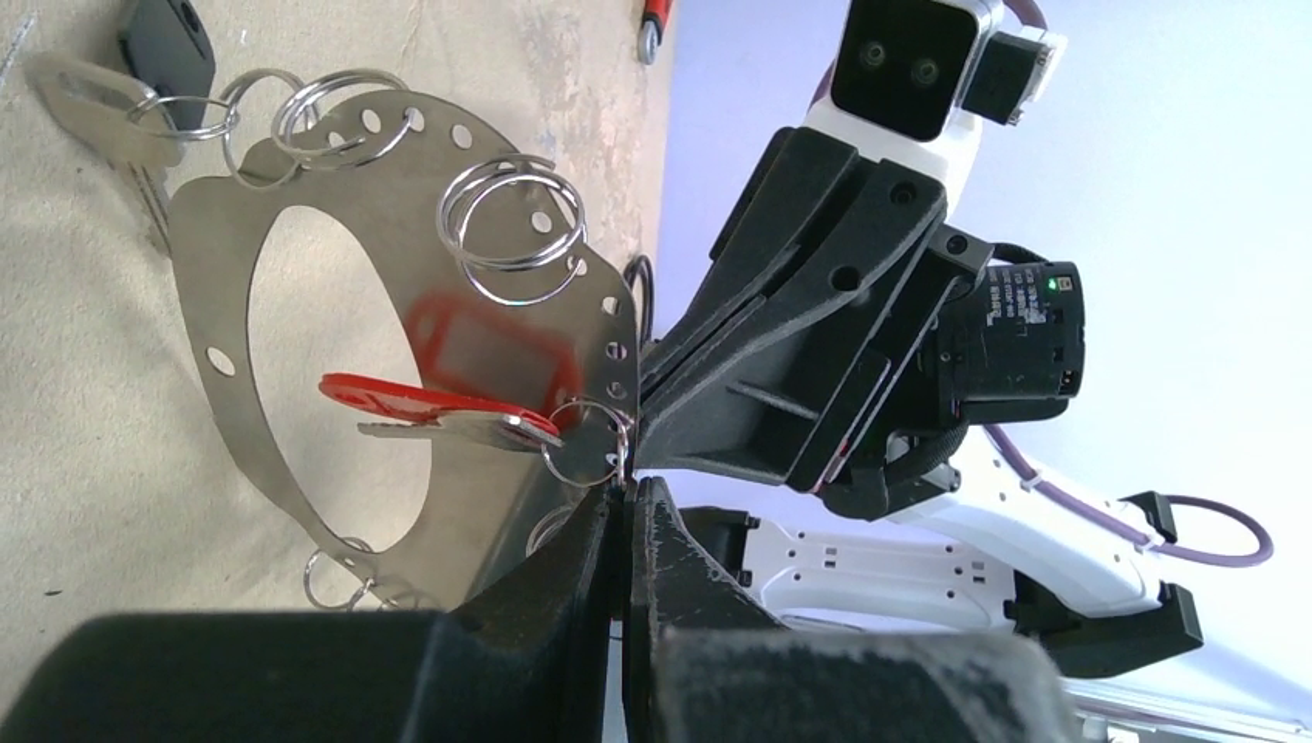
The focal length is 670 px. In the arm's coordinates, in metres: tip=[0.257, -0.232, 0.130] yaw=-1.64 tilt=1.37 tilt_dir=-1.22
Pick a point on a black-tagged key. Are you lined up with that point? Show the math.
Black-tagged key: at (166, 50)
Spot straight below the gripper: (164, 422)
Gap right in the image ≈ 0.024 m
Gap up in the image ≈ 0.088 m
Image right, in the arm's axes = (cos(yaw), sin(yaw)) = (cos(-1.64), sin(-1.64)) = (-0.069, -0.998)
Image up, in the arm's axes = (-sin(yaw), cos(yaw)) = (0.998, -0.069)
Move = gap right × image right + gap up × image up = 0.024 × (-0.069, -0.998) + 0.088 × (0.998, -0.069) = (0.086, -0.030) m
Goal = tip + move = (0.257, -0.232) + (0.086, -0.030) = (0.343, -0.262) m
Distance to move = √(0.086² + (-0.030)²) = 0.091 m
Lined up (within 0.02 m)? 0.091 ≥ 0.02, so no
